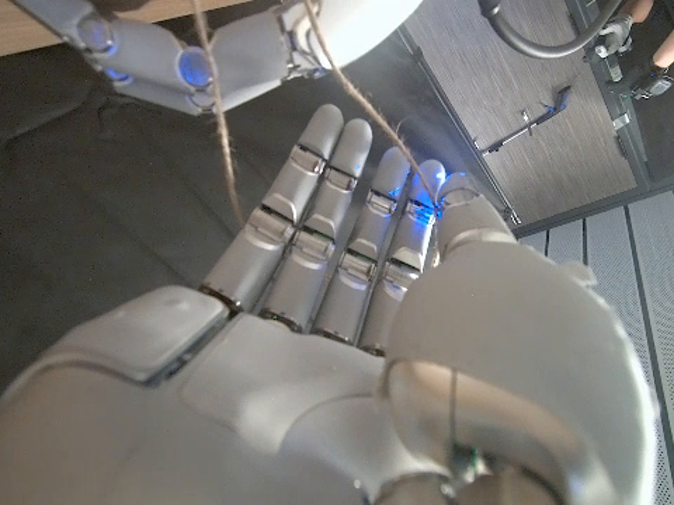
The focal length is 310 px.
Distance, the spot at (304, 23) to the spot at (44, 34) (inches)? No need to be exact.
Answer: 18
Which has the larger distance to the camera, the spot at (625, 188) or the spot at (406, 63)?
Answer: spot at (625, 188)
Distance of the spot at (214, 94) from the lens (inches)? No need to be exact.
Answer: 5
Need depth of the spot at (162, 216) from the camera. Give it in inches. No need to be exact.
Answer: 17
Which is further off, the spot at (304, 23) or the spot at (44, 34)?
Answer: spot at (44, 34)
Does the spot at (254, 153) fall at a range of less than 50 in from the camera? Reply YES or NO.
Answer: YES
